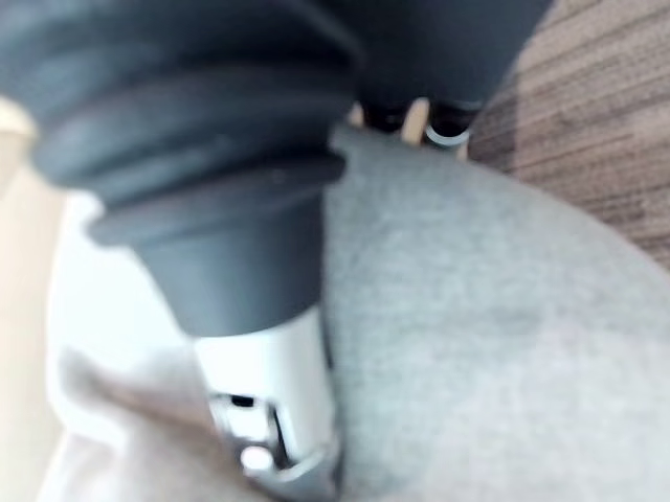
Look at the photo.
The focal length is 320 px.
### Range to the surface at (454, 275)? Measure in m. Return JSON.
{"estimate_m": 0.071}

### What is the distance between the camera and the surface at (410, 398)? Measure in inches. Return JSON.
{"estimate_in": 2.6}

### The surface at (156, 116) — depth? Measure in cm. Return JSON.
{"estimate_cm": 4.3}

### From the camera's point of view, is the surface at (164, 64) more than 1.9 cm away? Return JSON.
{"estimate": true}

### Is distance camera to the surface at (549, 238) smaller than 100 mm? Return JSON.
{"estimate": true}

